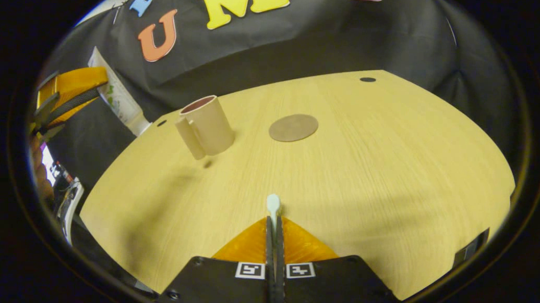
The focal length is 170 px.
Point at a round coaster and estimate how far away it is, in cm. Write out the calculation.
Location: (295, 126)
Edge pixels: (269, 134), (317, 122)
Span in the image = sqrt((317 - 269)^2 + (134 - 122)^2) = 49 px
Physical span: about 10.0 cm
Distance from the camera = focal length * physical span / span in the image = 170 * 10.0 / 49 = 34.7 cm
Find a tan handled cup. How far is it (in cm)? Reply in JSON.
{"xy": [202, 124], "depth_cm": 26.8}
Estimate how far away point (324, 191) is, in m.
0.189
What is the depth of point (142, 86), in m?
0.681
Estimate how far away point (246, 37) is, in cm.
51.9
